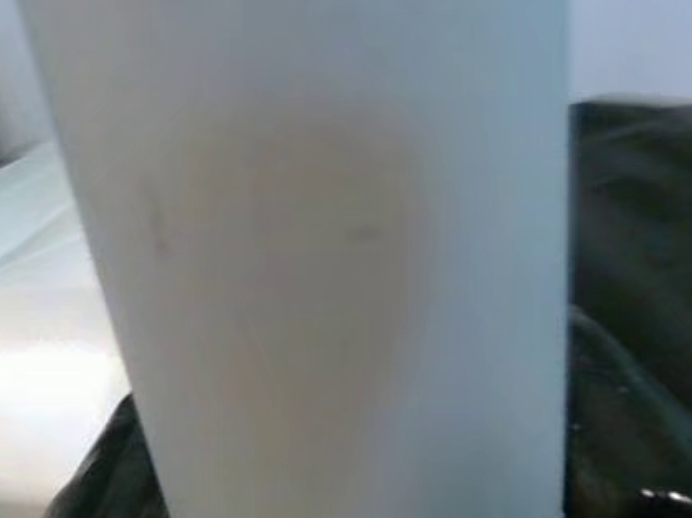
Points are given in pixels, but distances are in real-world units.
point-to-point distance the spot at pixel <402, 390>–the spot at pixel <590, 401>:
20mm
range to the spot at pixel <402, 390>:
54mm
the spot at pixel <141, 469> distance from lens:
60mm
Euclidean distance the spot at pixel <197, 0> to the spot at pixel <540, 485>:
50mm
the spot at pixel <582, 441> depth from viewpoint:
60mm
depth of the spot at pixel <197, 0>:
52mm
the spot at pixel <540, 485> depth:
60mm
